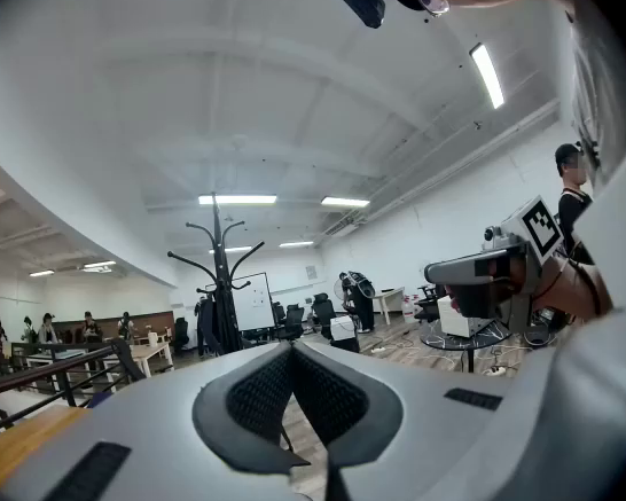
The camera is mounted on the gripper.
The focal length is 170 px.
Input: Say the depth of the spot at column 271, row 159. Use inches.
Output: It's roughly 114.4 in from the lens.
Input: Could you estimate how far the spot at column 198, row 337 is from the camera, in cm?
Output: Looks like 361.5 cm.
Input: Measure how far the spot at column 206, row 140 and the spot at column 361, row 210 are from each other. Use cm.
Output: My estimate is 412.7 cm.
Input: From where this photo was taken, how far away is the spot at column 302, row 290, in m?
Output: I'd estimate 5.716 m.
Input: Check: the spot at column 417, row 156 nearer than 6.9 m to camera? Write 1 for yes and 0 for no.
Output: 1
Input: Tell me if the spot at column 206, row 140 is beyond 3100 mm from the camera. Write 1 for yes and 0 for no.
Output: 0
